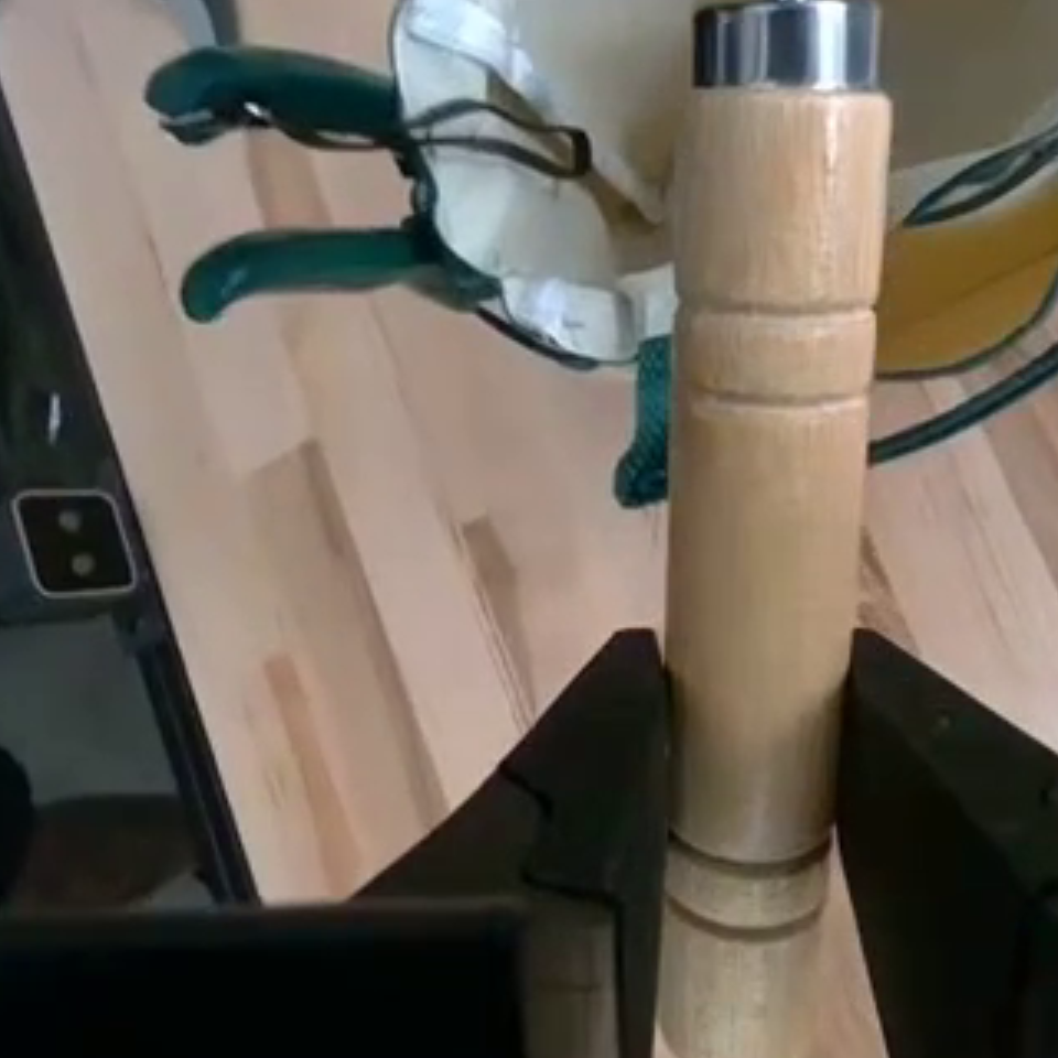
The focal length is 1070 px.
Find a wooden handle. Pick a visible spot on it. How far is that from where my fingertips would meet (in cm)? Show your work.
Where the fingertips would meet: at (760, 666), depth ≈ 10.9 cm
Wooden handle: at (781, 170), depth ≈ 8.0 cm
Forward = object depth − fingertip depth = 8.0 − 10.9 = -2.9 cm
Right of the fingertips ≈ -0.1 cm
Down from the fingertips ≈ -4.2 cm
Straight-line distance = √(forward² + right² + down²) = √((-2.9)² + (-0.1)² + (-4.2)²) = 5.1 cm
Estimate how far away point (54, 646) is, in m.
1.616
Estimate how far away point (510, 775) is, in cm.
7.3
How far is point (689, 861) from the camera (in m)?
0.094
